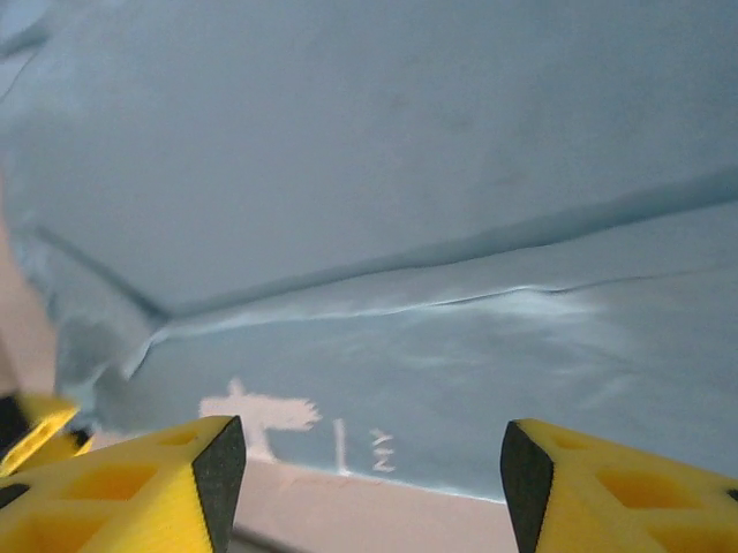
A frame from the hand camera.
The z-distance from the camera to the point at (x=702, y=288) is 157 millimeters.
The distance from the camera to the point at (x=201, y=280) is 315 millimeters.
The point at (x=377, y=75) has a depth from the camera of 200 millimeters.
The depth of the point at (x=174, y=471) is 67 millimeters.
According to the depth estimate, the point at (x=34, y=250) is 461 millimeters from the camera.
